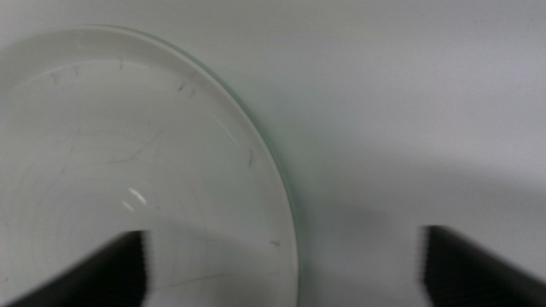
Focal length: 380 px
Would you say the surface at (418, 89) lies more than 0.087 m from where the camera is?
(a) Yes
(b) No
a
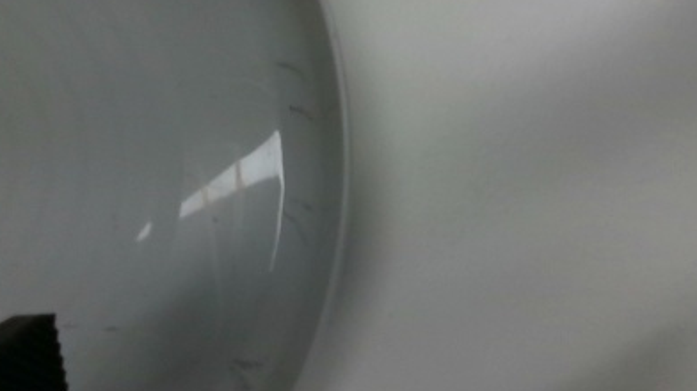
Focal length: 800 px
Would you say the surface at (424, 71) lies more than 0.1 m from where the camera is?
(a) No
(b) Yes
b
